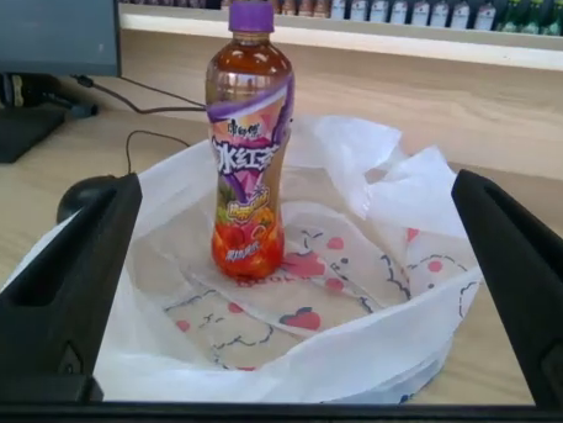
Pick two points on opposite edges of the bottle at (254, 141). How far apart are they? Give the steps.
Actual size ~ 5.5 cm
Opposite edges: (211, 141), (287, 141)
Size in the image = 287 - 211 = 76 px
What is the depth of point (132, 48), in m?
0.655
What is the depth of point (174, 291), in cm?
33.9
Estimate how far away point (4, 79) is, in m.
0.674
